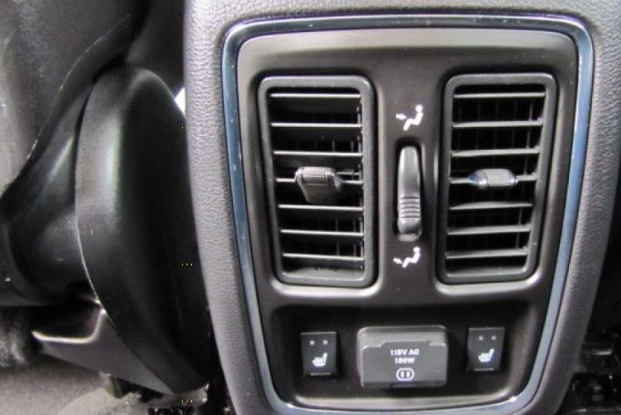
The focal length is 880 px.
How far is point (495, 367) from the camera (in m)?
0.59
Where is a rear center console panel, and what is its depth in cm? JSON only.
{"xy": [419, 290], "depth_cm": 54.1}
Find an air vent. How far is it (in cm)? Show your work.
Location: (320, 177)
Endpoints: (312, 77), (329, 285)
Size in the image = sqrt((329 - 312)^2 + (285 - 77)^2) = 209 px
True size: about 12.1 cm
Depth = focal length * true size / size in the image = 880 * 12.1 / 209 = 50.9 cm
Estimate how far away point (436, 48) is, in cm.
48.9
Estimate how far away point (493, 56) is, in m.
0.49
